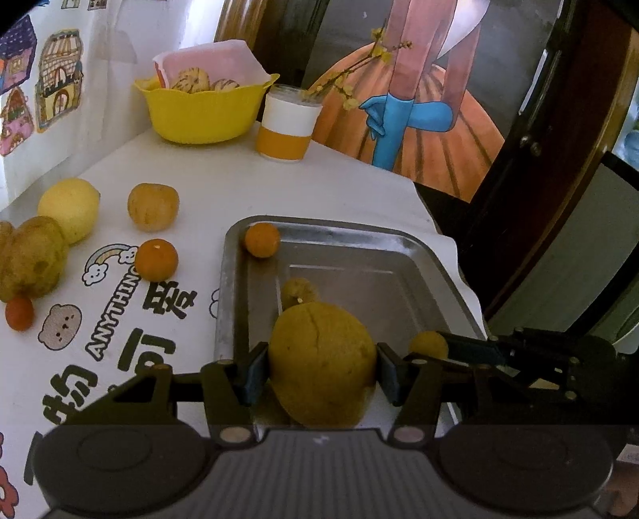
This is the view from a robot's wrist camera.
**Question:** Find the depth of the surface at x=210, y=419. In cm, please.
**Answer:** 6.3 centimetres

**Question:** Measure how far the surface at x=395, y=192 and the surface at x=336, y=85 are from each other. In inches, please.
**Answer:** 7.8 inches

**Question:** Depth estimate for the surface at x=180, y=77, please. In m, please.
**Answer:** 0.274 metres

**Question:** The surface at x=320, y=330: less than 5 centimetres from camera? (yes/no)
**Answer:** No

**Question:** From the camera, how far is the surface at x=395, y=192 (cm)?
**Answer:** 45.3 centimetres

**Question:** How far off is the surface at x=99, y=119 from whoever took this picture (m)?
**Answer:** 0.258 metres

